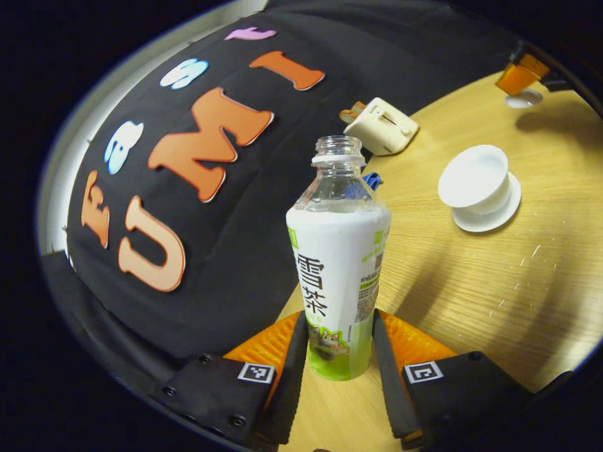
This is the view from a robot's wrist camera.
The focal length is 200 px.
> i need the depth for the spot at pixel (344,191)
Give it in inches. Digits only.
4
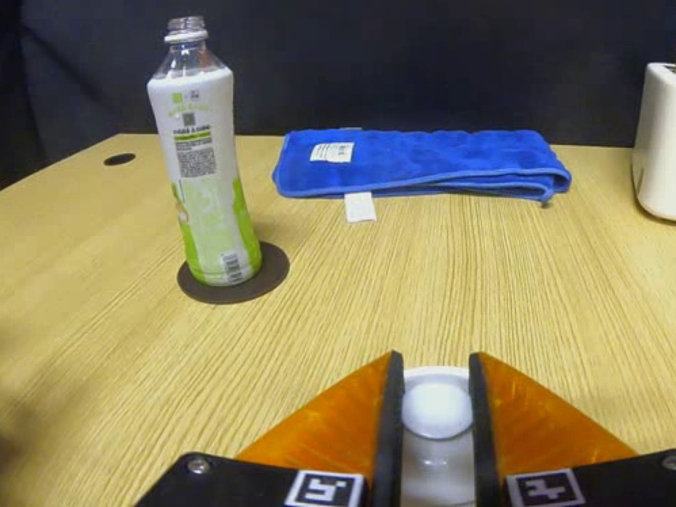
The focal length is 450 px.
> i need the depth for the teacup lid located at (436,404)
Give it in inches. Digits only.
5
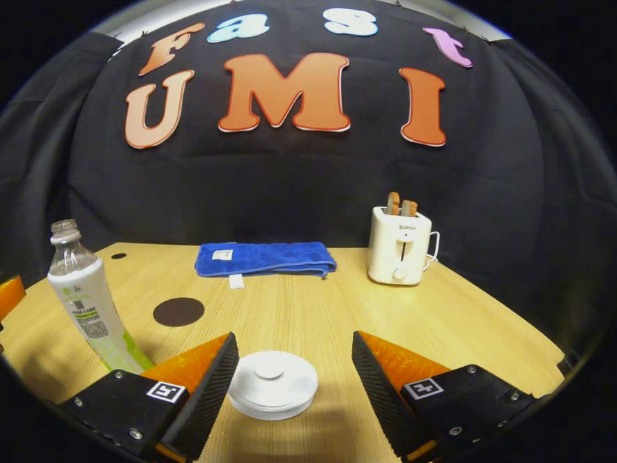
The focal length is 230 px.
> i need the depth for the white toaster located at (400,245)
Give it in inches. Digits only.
17
